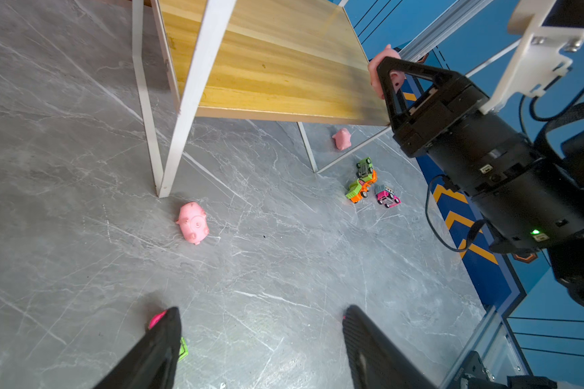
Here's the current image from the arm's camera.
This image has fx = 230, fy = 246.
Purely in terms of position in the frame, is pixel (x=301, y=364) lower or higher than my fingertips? lower
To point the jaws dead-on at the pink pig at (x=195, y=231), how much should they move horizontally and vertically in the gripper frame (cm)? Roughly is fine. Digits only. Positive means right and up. -8, -7
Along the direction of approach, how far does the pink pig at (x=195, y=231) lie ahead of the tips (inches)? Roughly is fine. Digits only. 6
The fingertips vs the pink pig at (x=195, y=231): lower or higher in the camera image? lower
